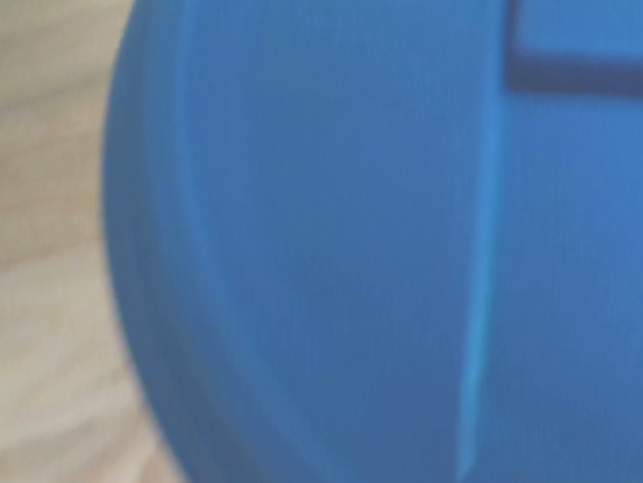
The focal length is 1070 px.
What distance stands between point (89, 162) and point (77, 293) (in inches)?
1.64

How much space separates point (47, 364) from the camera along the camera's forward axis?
0.320 meters

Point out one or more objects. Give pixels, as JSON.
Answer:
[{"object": "blue lid", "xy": [311, 169]}]

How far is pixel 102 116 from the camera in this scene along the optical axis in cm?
34.1

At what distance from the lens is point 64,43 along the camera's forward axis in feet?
1.138

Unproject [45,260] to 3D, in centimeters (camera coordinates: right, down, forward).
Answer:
(-8.3, 0.5, 32.9)

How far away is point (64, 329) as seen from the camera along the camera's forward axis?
323 mm

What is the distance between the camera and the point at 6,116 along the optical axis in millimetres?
340

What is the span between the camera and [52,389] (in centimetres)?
31.8

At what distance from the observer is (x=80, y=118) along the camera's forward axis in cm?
34.0

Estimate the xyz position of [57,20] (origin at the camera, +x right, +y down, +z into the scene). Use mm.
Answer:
(-85, -72, 349)

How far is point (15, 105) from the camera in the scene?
34.2 cm
